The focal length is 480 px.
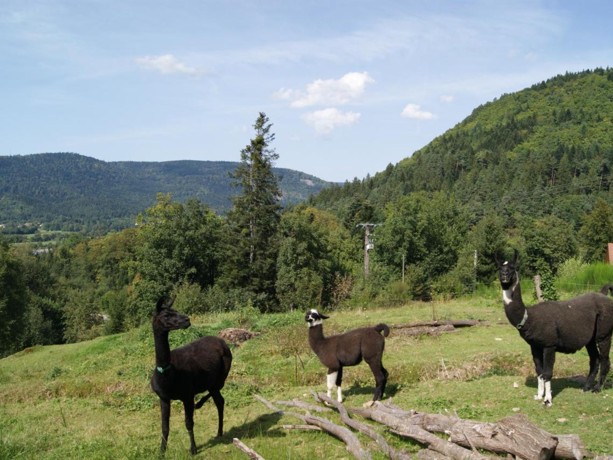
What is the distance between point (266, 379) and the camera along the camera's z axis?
13134 millimetres

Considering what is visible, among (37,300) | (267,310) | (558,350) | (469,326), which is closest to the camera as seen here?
(558,350)

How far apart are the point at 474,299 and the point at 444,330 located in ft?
35.7

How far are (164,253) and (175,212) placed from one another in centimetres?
659

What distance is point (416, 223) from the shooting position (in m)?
51.3

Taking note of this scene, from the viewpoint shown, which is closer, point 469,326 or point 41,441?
point 41,441

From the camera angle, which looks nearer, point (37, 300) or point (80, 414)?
point (80, 414)

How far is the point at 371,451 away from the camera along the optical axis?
690 centimetres

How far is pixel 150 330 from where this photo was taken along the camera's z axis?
20.0m

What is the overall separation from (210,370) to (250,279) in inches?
1412

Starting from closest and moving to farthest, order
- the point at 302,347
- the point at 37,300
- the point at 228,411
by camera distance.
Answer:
the point at 228,411 < the point at 302,347 < the point at 37,300

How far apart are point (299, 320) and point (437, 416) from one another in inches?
572

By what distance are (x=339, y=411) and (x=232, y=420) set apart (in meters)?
2.32

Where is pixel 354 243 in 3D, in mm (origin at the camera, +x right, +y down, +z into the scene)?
(7206, 2068, 71148)

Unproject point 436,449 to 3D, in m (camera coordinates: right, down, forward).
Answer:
(1.75, 2.95, 6.39)

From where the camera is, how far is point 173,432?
8.99 metres

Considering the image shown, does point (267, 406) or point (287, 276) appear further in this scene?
point (287, 276)

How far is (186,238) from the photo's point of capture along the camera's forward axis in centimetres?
4512

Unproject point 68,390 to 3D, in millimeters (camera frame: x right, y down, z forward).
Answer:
(-6601, 4440, 13449)

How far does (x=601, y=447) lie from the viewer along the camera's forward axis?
6255 mm

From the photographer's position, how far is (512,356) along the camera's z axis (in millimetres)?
12912

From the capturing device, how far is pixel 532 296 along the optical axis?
24.9m

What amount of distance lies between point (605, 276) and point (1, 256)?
4500 centimetres
